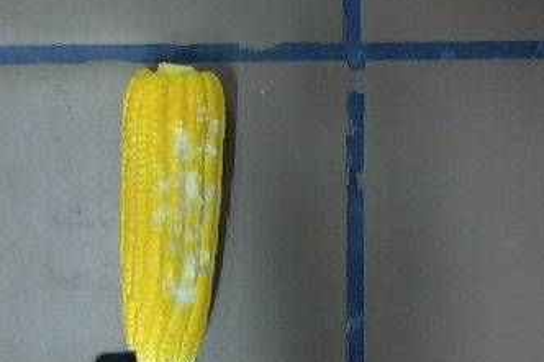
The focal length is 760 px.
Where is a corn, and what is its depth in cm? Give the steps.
Position in the image: (172, 102)
Edge pixels: (121, 238), (216, 240)
Size in pixels = sqrt((216 - 121)**2 + (240 - 238)**2) = 95 px
True size ~ 4.8 cm
Depth = focal length * true size / size in pixels = 760 * 4.8 / 95 = 38.4 cm
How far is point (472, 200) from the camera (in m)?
0.434
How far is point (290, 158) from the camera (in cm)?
42.3
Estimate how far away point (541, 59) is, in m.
0.428
